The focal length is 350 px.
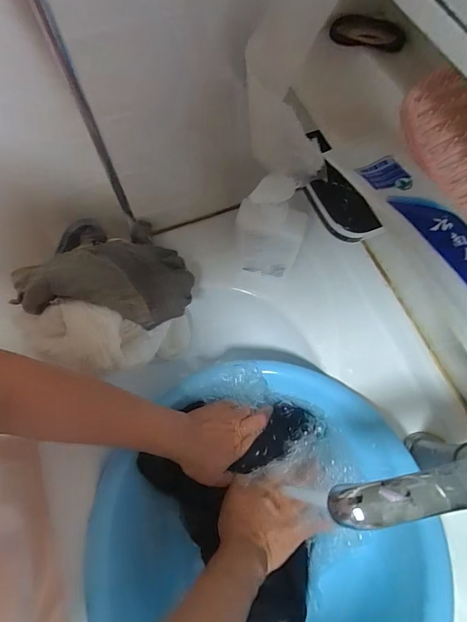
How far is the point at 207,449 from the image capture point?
43.7 cm

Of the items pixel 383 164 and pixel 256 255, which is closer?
pixel 383 164

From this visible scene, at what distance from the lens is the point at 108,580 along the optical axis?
1.351 feet

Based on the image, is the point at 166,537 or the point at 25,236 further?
the point at 25,236

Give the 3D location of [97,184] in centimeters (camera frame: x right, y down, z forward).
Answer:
(-18.9, -17.6, 47.3)

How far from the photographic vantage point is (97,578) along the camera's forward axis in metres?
0.411

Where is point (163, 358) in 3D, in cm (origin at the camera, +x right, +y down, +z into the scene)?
(-10.5, 7.0, 52.1)

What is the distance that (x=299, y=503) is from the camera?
43.3cm

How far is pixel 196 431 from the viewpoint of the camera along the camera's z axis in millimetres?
429

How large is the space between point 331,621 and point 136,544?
0.755 feet

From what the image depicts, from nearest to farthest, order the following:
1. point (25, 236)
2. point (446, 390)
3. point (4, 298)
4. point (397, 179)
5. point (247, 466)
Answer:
point (397, 179) → point (446, 390) → point (247, 466) → point (25, 236) → point (4, 298)

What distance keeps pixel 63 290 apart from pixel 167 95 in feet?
0.789

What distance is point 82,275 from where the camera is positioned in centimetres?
39.6

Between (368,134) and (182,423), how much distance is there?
0.350 meters

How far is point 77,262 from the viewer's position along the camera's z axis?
1.334 ft

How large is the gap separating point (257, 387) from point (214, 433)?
0.273ft

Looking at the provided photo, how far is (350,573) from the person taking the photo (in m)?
0.407

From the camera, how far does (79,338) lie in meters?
0.397

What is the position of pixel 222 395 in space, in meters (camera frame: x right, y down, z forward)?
(-0.015, 0.116, 0.483)

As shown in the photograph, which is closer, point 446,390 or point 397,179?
point 397,179

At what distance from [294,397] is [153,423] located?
19.4cm

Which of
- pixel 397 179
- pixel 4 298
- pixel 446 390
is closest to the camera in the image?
pixel 397 179

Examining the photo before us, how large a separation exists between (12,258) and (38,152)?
19.7cm
